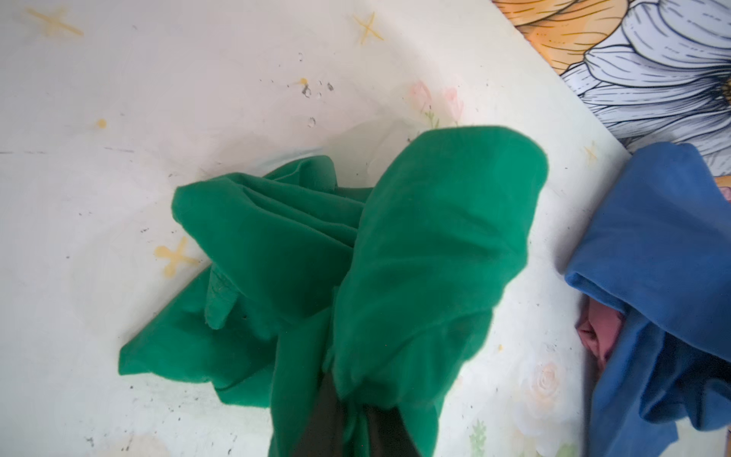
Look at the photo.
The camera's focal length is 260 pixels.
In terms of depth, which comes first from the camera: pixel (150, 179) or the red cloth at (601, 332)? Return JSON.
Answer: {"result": "pixel (150, 179)"}
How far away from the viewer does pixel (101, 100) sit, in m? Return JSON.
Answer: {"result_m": 0.147}
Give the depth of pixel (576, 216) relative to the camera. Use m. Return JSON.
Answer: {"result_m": 0.323}
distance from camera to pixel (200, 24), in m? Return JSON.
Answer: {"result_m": 0.168}
